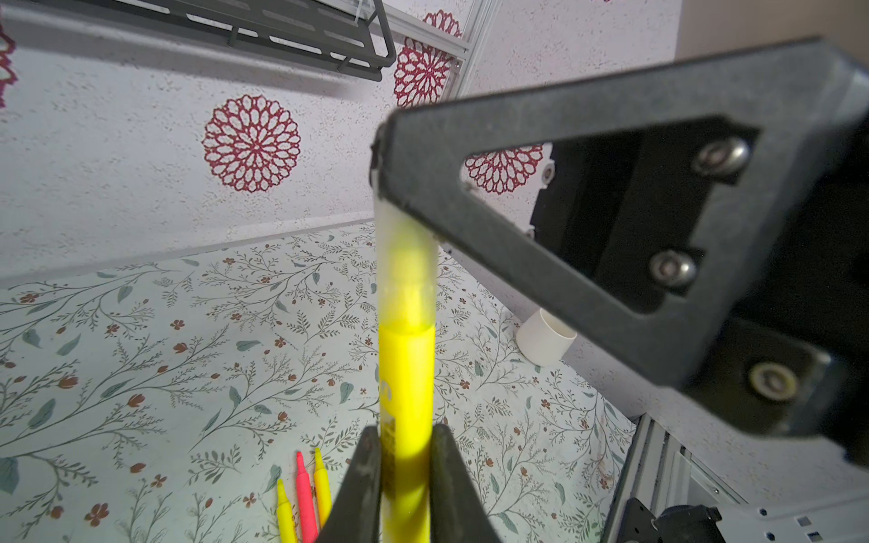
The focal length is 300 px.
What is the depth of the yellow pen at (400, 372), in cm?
8.0
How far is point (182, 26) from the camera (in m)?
0.327
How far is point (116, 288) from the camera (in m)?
0.449
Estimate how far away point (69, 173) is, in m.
0.411
